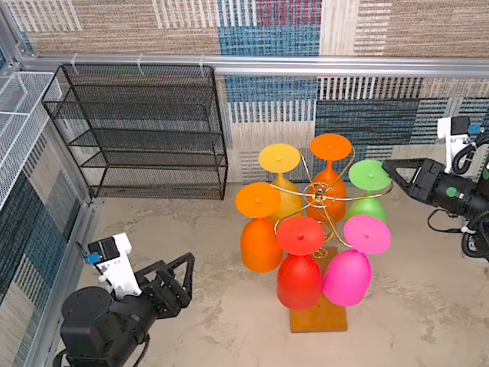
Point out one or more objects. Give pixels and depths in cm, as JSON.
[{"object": "red plastic wine glass", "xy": [299, 281], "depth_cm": 75.8}, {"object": "pink plastic wine glass", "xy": [346, 284], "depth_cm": 78.4}, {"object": "black mesh shelf unit", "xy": [131, 131], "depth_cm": 112.6}, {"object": "gold wire glass rack", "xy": [320, 318], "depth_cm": 96.1}, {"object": "yellow plastic wine glass", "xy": [280, 158], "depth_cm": 80.6}]
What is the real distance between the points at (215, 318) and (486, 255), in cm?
59.0
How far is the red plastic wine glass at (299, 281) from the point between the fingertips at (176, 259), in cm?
20.7
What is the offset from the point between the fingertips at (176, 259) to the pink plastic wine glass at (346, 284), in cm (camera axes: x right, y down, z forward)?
28.5, 4.7, 5.8
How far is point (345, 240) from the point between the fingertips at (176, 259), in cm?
27.4
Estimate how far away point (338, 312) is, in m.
0.965
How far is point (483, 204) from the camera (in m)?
0.666
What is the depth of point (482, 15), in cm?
91.6
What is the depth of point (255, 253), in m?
0.804
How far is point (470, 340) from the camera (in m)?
0.948
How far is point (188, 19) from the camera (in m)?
0.910
